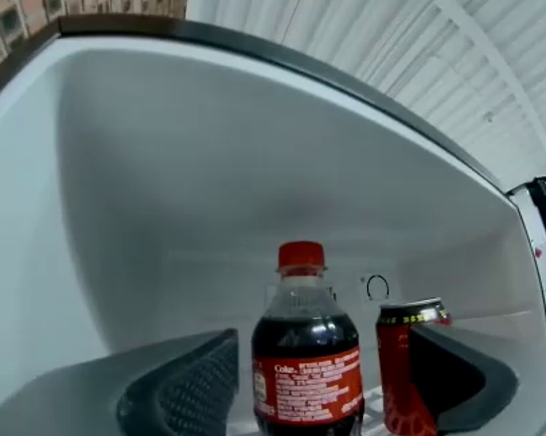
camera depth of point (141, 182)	9.9 cm
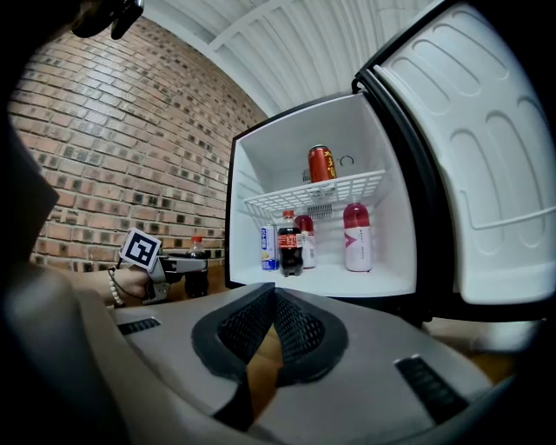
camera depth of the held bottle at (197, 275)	28.4 cm
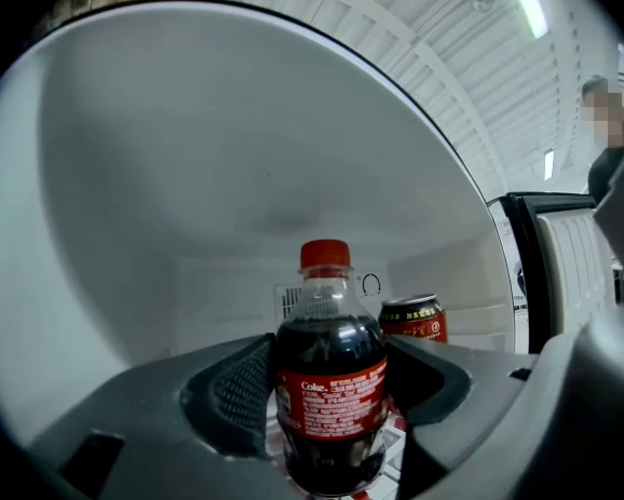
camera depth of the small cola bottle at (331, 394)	5.8 cm
